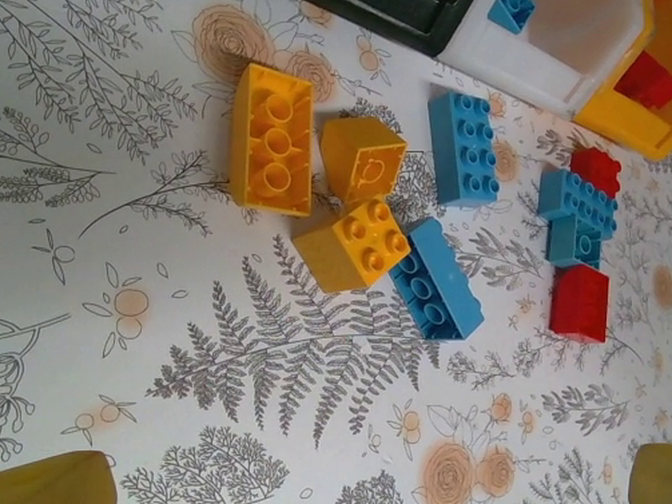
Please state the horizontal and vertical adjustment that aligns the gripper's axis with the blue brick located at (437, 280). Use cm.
right 3.6 cm, then down 4.2 cm

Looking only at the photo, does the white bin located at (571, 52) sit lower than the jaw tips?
no

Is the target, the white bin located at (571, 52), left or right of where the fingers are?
right

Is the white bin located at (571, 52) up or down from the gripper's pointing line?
up

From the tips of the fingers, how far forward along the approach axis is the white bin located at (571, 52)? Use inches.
approx. 12.2 in

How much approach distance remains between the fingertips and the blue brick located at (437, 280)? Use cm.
approx. 16.6 cm

